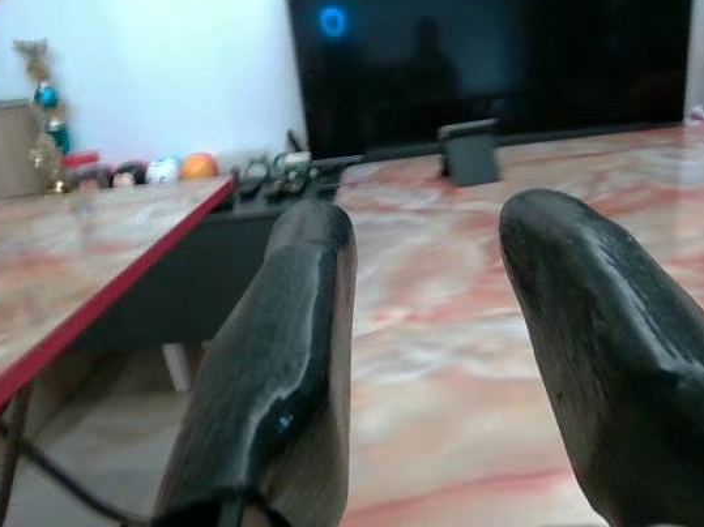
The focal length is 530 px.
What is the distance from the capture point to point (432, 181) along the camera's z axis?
2.424ft

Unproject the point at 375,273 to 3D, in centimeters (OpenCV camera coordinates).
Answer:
(2.0, 0.8, 45.8)

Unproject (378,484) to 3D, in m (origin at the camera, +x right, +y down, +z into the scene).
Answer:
(0.012, 0.098, 0.237)

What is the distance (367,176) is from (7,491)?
0.85 metres

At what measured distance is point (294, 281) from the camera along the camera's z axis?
67 mm

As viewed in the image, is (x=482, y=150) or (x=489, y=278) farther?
(x=482, y=150)

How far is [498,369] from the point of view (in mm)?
300

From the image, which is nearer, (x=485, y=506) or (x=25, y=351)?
(x=485, y=506)

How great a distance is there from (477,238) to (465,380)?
230 millimetres

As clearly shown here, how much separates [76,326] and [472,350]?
351mm

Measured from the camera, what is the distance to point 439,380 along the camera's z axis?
300mm

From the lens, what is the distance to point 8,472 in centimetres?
97.7

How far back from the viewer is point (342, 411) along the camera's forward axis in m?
0.07

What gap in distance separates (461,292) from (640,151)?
503mm

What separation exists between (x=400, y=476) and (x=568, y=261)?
0.630 feet

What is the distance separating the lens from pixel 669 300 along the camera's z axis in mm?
62

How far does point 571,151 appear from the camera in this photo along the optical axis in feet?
2.58

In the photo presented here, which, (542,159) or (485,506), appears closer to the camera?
(485,506)

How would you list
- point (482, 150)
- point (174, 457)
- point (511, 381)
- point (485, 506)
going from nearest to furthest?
1. point (174, 457)
2. point (485, 506)
3. point (511, 381)
4. point (482, 150)

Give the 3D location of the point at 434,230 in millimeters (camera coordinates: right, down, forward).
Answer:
(84, -34, 539)

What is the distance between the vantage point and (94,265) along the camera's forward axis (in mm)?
591

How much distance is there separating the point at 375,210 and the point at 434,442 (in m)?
0.41

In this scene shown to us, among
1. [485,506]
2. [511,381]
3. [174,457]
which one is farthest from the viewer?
[511,381]
